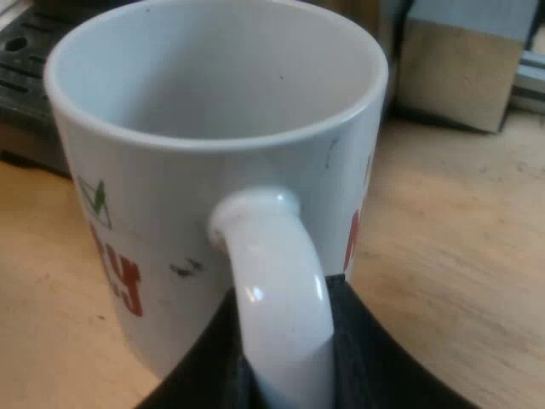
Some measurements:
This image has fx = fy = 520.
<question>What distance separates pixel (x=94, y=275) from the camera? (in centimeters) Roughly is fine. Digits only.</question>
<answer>34</answer>
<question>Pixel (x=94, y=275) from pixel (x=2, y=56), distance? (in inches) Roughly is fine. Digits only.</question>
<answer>8</answer>
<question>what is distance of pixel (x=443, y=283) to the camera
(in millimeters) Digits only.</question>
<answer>320</answer>
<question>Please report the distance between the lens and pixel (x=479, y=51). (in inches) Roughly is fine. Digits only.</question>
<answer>13</answer>
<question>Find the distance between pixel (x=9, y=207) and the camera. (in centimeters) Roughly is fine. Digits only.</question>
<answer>38</answer>
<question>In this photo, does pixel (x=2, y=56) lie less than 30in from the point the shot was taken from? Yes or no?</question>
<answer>yes</answer>
